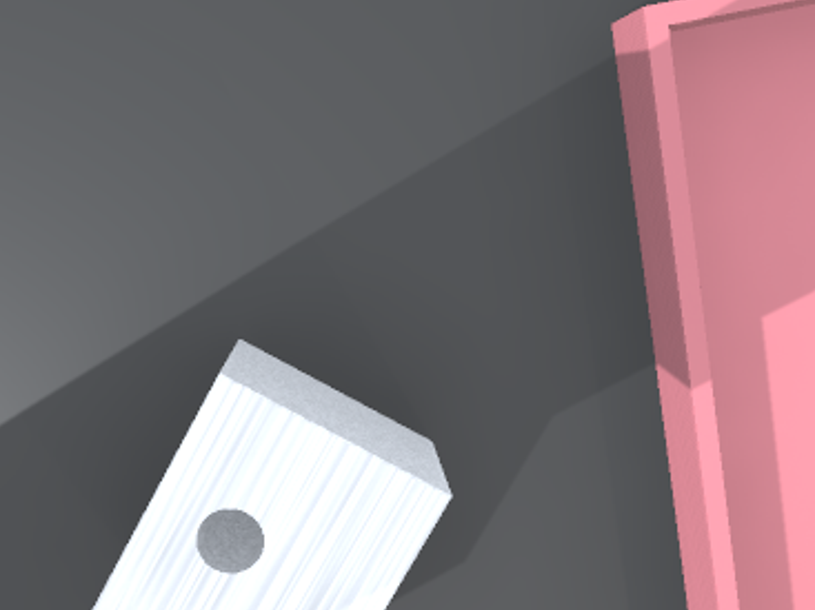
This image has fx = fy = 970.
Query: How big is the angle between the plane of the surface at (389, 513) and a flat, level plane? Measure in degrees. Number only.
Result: 0
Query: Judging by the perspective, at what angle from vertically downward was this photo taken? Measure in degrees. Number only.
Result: 9
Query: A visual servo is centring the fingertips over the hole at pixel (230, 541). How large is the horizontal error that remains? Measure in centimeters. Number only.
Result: 2.6
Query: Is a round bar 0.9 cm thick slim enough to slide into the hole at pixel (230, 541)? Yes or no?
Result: yes
